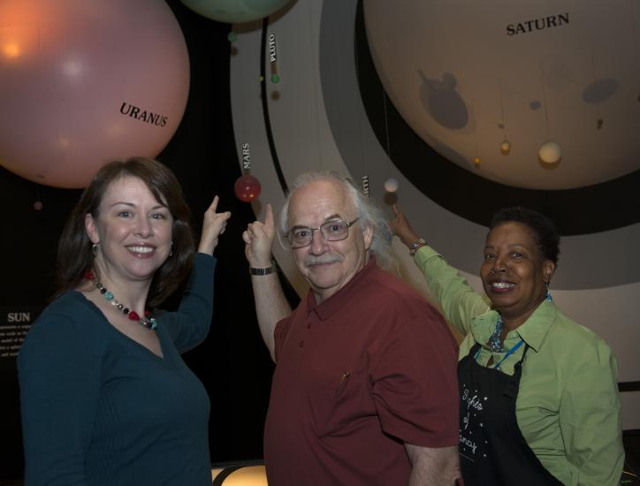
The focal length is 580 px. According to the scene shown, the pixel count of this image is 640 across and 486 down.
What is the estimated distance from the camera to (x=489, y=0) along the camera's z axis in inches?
77.2

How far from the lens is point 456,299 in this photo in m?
2.13

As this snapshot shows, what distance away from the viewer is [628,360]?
2666 mm

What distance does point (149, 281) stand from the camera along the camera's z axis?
1361 mm

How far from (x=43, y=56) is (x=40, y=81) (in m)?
0.08

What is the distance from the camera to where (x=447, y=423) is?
1.19 m

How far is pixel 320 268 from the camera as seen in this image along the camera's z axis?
1.46 metres

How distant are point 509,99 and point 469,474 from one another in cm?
127

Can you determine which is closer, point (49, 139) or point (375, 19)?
point (49, 139)

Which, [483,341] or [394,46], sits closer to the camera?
[483,341]

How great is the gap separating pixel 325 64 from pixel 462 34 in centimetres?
132

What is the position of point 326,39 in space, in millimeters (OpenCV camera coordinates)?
(37, -1141, 3227)

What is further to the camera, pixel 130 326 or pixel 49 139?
pixel 49 139

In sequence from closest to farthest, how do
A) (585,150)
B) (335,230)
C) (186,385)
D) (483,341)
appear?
(186,385) → (335,230) → (483,341) → (585,150)

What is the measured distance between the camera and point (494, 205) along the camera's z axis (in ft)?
9.52

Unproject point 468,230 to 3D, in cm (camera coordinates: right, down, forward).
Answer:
(75, -7, 293)

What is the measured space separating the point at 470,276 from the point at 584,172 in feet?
2.73

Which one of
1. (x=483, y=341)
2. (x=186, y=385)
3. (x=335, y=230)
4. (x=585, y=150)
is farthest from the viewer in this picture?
(x=585, y=150)

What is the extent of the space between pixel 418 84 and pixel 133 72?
109 cm

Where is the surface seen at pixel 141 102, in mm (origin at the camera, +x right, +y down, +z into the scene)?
(-681, -539, 2203)

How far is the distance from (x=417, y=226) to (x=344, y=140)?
2.10 feet

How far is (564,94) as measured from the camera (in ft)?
6.57

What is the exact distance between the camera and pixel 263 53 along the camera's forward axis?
3.36 m
